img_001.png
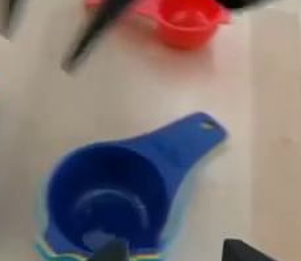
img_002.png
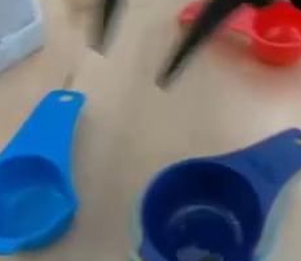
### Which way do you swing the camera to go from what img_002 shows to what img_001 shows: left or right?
Right.

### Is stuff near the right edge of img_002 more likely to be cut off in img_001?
No.

